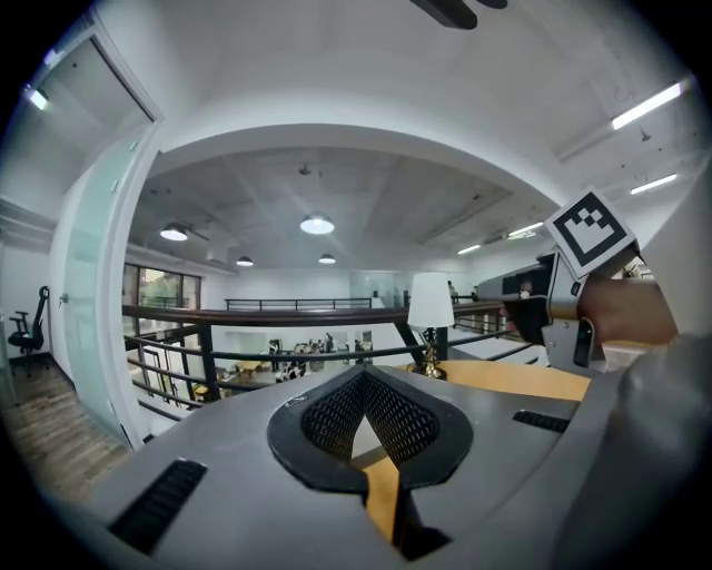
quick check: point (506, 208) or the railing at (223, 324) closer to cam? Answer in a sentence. The railing at (223, 324) is closer to the camera.
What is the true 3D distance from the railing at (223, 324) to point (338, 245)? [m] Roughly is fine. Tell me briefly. Just about 4.9m.
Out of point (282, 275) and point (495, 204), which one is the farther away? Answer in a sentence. Point (282, 275) is the farther one.
